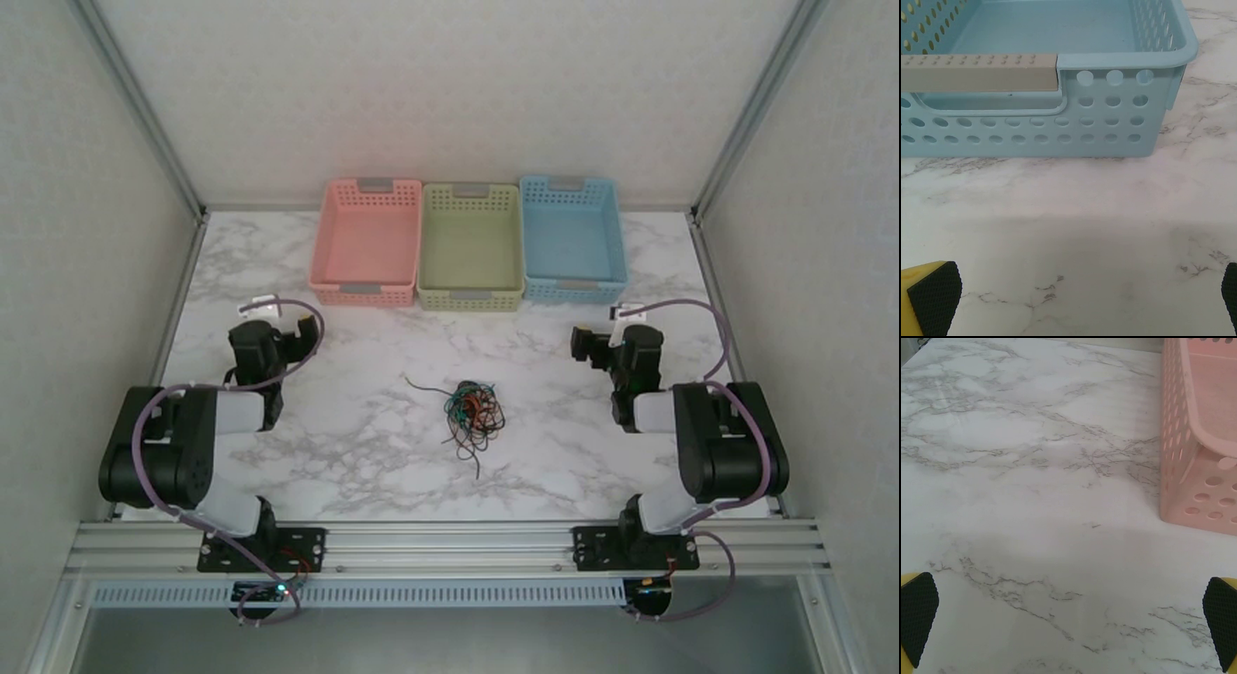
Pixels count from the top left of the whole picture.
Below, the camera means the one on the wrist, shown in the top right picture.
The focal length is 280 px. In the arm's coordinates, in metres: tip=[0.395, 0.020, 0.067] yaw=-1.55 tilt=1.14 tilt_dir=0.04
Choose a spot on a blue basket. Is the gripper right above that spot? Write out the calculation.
Blue basket: at (1027, 77)
Going straight down, the gripper lands at: (1097, 313)
Error right in the picture ~ -0.028 m
Error up in the picture ~ 0.081 m
Picture right, in the arm's axes = (cos(yaw), sin(yaw)) = (cos(-1.55), sin(-1.55)) = (0.021, -1.000)
Picture up, in the arm's axes = (-sin(yaw), cos(yaw)) = (1.000, 0.021)
Move = error right * picture right + error up * picture up = -0.028 * (0.021, -1.000) + 0.081 * (1.000, 0.021) = (0.080, 0.030) m
New position = tip + move = (0.395, 0.020) + (0.080, 0.030) = (0.475, 0.050) m
Length of the move = sqrt(0.080**2 + 0.030**2) = 0.085 m
Lined up (within 0.02 m)? 0.085 >= 0.02, so no
